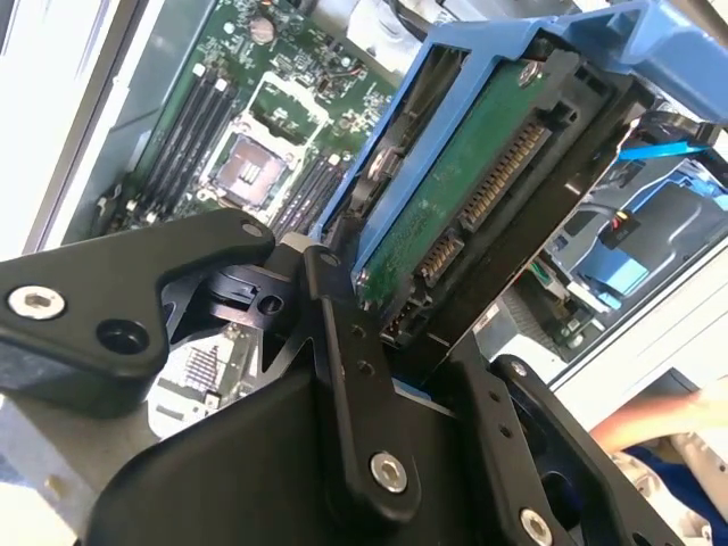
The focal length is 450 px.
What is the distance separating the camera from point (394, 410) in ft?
0.26

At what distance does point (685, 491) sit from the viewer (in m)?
0.97

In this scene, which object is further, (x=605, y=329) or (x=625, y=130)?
(x=605, y=329)

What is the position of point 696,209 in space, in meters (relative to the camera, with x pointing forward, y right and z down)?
(0.359, 0.270, -0.049)

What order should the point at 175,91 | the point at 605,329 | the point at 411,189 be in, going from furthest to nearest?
the point at 175,91 > the point at 605,329 > the point at 411,189

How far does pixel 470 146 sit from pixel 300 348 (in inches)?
2.36

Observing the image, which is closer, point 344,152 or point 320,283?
point 320,283

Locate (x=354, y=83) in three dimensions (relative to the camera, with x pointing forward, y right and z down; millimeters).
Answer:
(411, -7, -171)

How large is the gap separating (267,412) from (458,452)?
0.04 m

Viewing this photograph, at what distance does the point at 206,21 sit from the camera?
0.39 meters

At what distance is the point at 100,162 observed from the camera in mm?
343

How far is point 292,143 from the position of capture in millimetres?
433

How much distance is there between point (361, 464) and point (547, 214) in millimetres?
61

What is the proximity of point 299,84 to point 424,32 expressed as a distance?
0.452ft

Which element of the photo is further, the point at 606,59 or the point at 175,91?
the point at 175,91

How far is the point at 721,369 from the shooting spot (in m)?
0.81

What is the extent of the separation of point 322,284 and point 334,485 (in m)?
0.05

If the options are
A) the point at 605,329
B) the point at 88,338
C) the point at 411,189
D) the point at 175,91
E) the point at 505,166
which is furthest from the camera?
the point at 175,91

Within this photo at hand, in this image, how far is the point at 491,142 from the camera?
0.10 m

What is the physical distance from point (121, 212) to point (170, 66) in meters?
0.17

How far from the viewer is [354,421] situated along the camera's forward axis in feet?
0.23

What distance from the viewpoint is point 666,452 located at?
1.08m

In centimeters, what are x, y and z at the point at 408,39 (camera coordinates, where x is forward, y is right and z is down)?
(31.9, 3.4, -16.5)
